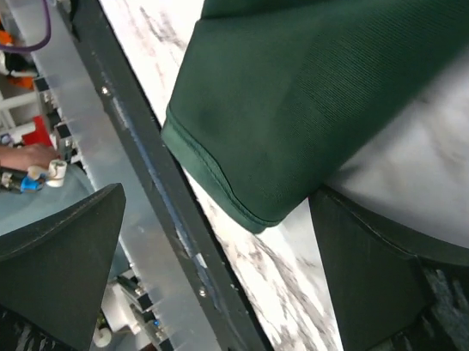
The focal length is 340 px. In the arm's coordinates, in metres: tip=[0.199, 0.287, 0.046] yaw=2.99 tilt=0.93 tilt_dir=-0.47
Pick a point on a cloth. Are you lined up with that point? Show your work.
Cloth: pixel (319, 35)
Going straight down, the gripper lands at: (235, 181)
Gap right in the image ≈ 0.031 m
Gap up in the image ≈ 0.073 m
Image right, in the arm's axes = (cos(yaw), sin(yaw)) = (cos(2.99), sin(2.99)) = (-0.989, 0.151)
Image up, in the arm's axes = (-sin(yaw), cos(yaw)) = (-0.151, -0.989)
Move = gap right × image right + gap up × image up = 0.031 × (-0.989, 0.151) + 0.073 × (-0.151, -0.989) = (-0.042, -0.068) m
Target = tip + move = (0.199, 0.287) + (-0.042, -0.068) = (0.157, 0.219) m
Distance to move = √((-0.042)² + (-0.068)²) = 0.080 m
Lined up (within 0.02 m)? 0.080 ≥ 0.02, so no
